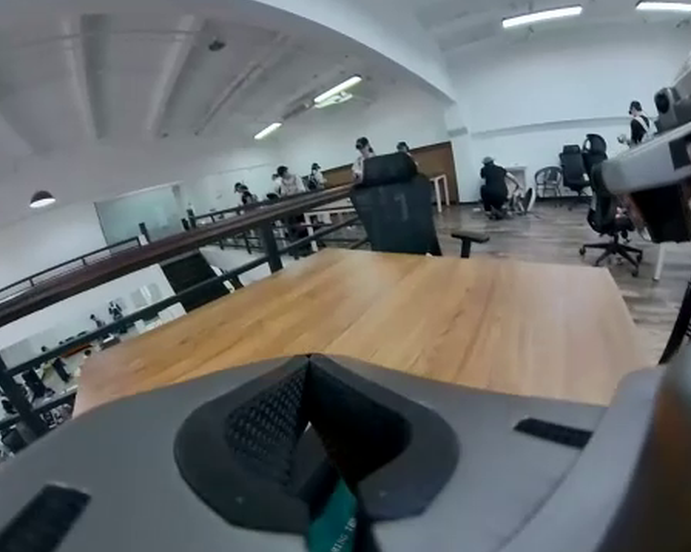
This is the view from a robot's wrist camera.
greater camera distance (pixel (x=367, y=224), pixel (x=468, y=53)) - Pixel (x=468, y=53)
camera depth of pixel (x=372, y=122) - 4.90 m
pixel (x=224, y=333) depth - 0.51 m
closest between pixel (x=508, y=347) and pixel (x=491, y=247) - Pixel (x=508, y=347)
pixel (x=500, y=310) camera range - 0.45 m
